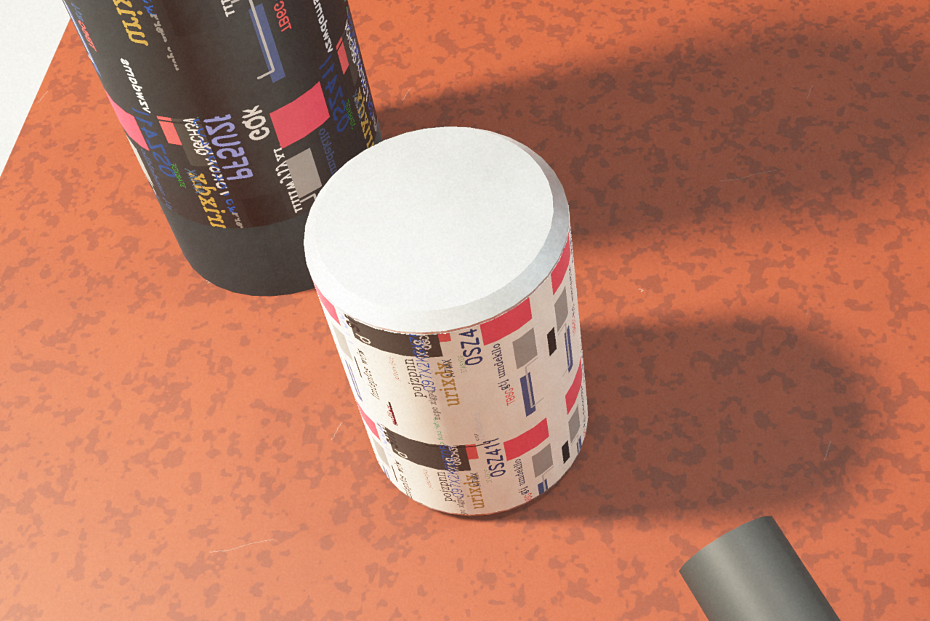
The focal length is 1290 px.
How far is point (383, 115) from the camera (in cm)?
53.7
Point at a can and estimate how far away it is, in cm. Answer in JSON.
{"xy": [455, 314], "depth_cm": 33.4}
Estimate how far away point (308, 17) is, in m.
0.404
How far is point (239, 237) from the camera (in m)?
0.460
